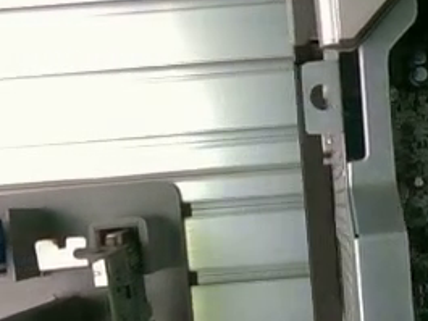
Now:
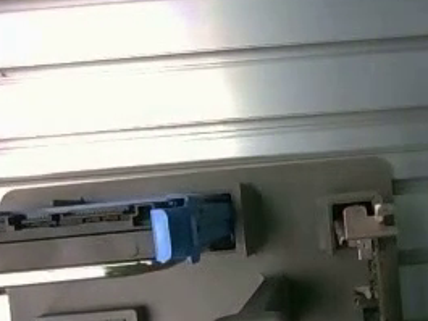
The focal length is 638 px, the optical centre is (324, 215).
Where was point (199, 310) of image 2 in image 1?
out of view
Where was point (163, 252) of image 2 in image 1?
out of view
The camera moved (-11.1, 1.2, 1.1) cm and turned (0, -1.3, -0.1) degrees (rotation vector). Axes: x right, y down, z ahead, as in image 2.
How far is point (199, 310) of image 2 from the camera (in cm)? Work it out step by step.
In image 1: out of view, so can't triangulate
Estimated depth ≈ 35.4 cm
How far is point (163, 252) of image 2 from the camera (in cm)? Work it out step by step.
In image 1: out of view, so can't triangulate
Estimated depth ≈ 19.4 cm
